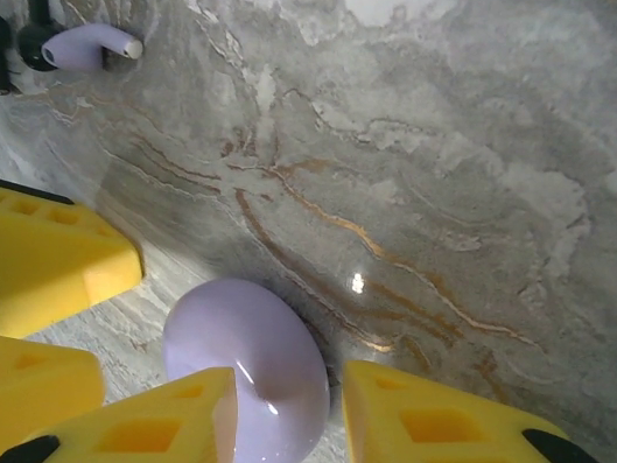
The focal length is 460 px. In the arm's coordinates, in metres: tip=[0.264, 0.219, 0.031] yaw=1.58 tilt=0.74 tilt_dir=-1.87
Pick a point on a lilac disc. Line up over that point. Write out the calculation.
Lilac disc: at (229, 322)
Where the gripper would land: (300, 376)
Gap right in the picture ≈ -0.018 m
Gap up in the picture ≈ 0.008 m
Picture right, in the arm's axes = (cos(yaw), sin(yaw)) = (cos(1.58), sin(1.58)) = (-0.009, 1.000)
Picture up, in the arm's axes = (-sin(yaw), cos(yaw)) = (-1.000, -0.009)
Move = gap right * picture right + gap up * picture up = -0.018 * (-0.009, 1.000) + 0.008 * (-1.000, -0.009) = (-0.008, -0.018) m
New position = tip + move = (0.264, 0.219) + (-0.008, -0.018) = (0.256, 0.201) m
Length of the move = sqrt((-0.008)^2 + (-0.018)^2) = 0.01970 m
Lined up before moving (within 0.02 m)? 0.01970 < 0.02, so yes
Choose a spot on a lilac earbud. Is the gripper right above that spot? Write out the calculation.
Lilac earbud: at (76, 48)
Where the gripper would land: (300, 376)
Gap right in the picture ≈ -0.082 m
Gap up in the picture ≈ 0.073 m
Picture right, in the arm's axes = (cos(yaw), sin(yaw)) = (cos(1.58), sin(1.58)) = (-0.009, 1.000)
Picture up, in the arm's axes = (-sin(yaw), cos(yaw)) = (-1.000, -0.009)
Move = gap right * picture right + gap up * picture up = -0.082 * (-0.009, 1.000) + 0.073 * (-1.000, -0.009) = (-0.072, -0.083) m
New position = tip + move = (0.264, 0.219) + (-0.072, -0.083) = (0.192, 0.136) m
Length of the move = sqrt((-0.072)^2 + (-0.083)^2) = 0.110 m
Lined up (within 0.02 m)? 0.110 >= 0.02, so no
